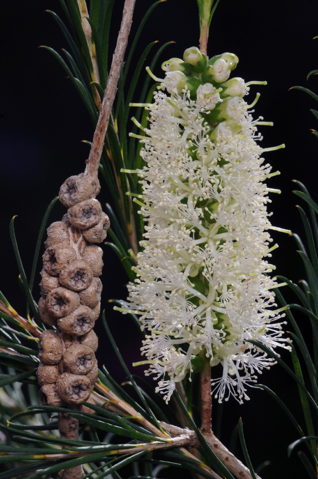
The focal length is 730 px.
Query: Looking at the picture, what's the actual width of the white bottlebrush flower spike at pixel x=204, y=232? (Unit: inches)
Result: 0.8 inches
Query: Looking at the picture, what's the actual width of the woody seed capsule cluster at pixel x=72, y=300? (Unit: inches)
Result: 0.3 inches
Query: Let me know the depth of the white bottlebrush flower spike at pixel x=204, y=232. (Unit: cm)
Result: 11.7 centimetres
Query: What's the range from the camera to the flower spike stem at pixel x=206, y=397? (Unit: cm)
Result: 11.8 centimetres
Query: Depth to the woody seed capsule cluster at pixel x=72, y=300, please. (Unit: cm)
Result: 10.5 centimetres
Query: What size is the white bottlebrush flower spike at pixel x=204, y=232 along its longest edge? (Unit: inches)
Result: 2.3 inches
